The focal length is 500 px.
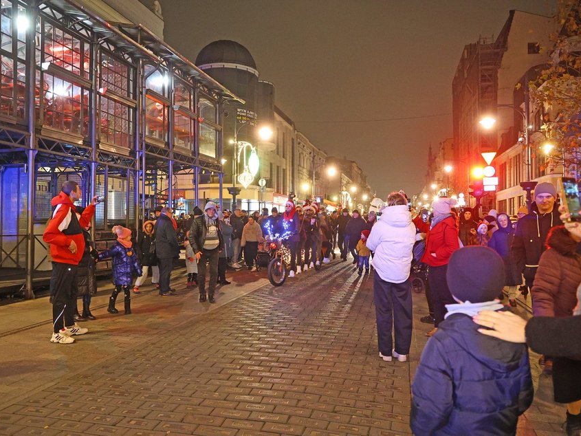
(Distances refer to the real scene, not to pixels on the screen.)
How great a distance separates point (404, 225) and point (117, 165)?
512 inches

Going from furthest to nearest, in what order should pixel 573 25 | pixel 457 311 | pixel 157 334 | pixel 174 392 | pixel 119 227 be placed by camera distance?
1. pixel 573 25
2. pixel 119 227
3. pixel 157 334
4. pixel 174 392
5. pixel 457 311

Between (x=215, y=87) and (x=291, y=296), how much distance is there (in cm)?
1655

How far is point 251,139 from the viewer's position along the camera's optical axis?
130 feet

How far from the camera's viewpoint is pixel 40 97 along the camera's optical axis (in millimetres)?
12701

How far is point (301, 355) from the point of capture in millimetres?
6176

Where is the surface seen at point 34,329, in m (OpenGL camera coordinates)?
(-3.98, -1.74, -7.66)

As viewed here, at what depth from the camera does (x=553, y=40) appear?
1075 cm

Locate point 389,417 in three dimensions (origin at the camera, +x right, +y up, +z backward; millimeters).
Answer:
(849, -1709, -4287)

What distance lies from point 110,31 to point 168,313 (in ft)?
34.9

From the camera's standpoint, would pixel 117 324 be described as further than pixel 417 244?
No

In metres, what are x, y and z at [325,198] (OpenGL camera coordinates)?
(5.42, 3.03, -77.19)

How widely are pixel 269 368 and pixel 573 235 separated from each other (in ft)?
12.4

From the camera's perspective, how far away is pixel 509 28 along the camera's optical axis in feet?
149

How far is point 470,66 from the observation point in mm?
54376

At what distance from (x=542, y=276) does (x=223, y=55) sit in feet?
128

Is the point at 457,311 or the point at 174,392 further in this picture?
the point at 174,392

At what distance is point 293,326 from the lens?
25.8ft

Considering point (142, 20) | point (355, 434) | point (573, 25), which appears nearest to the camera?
point (355, 434)

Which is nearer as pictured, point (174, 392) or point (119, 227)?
point (174, 392)

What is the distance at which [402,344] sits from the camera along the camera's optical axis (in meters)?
6.00

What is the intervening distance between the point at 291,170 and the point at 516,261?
151ft

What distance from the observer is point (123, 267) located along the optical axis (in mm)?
8809
